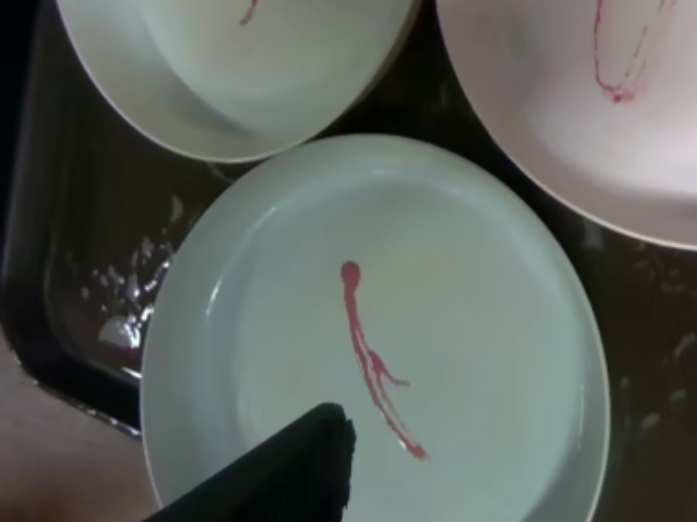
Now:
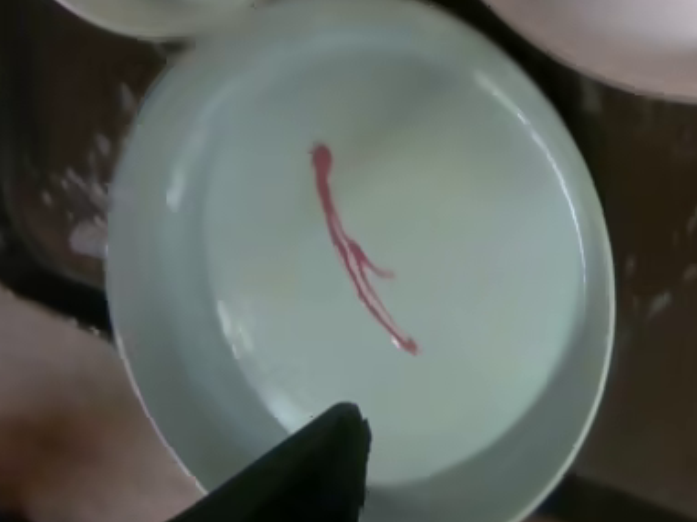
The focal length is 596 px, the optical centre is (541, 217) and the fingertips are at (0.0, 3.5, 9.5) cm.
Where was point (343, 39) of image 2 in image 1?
[381, 175]
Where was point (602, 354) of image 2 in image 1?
[597, 467]
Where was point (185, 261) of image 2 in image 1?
[214, 358]
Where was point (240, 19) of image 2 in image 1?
[295, 153]
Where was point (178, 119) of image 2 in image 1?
[226, 233]
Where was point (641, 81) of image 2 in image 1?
[636, 228]
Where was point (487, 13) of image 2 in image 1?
[505, 161]
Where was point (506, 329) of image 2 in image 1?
[509, 439]
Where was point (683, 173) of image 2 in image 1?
[671, 306]
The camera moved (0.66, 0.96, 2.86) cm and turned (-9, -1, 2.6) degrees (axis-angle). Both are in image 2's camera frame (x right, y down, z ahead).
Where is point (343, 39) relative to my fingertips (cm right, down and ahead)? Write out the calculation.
Match in image 1: (381, 175)
Lens distortion: small
With the camera's turn undone = (381, 175) rotated by (9, 1, -2.6) degrees = (385, 87)
Shift in y = 87 - 39 = 48 px
Pixels from centre = 87 - 217 = -130 px
Depth = (focal length * move down - pixels from centre * move ahead) / shift = (596 * 0.96 - (-130) * 2.86) / 48 = (572.16 - (-371.8)) / 48 = 943.96 / 48 = 19.7 cm
Right of the camera = (x - centre x) * depth / focal length = (343 - 541) * 19.7 / 596 = -6.5 cm
Down from the camera = (y - centre y) * depth / focal length = (39 - 217) * 19.7 / 596 = -5.9 cm
From the fingertips = (right, down, depth) - fingertips = (-6.5, -5.9, 19.7) - (0.0, 3.5, 9.5) = (-6.5, -9.4, 10.2) cm
Between the fingers? no
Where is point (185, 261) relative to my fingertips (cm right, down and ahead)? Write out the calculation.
Match in image 1: (214, 358)
Lens distortion: small
With the camera's turn undone = (214, 358) rotated by (9, 1, -2.6) degrees = (240, 275)
Shift in x = 240 - 185 = 55 px
Pixels from centre = 240 - 541 = -301 px
Depth = (focal length * move right - pixels from centre * move ahead) / shift = (596 * 0.66 - (-301) * 2.86) / 55 = (393.36 - (-860.86)) / 55 = 1254.22 / 55 = 22.8 cm
Right of the camera = (x - centre x) * depth / focal length = (185 - 541) * 22.8 / 596 = -13.6 cm
Down from the camera = (y - centre y) * depth / focal length = (261 - 217) * 22.8 / 596 = 1.7 cm
From the fingertips = (right, down, depth) - fingertips = (-13.6, 1.7, 22.8) - (0.0, 3.5, 9.5) = (-13.6, -1.8, 13.3) cm
Between the fingers? no
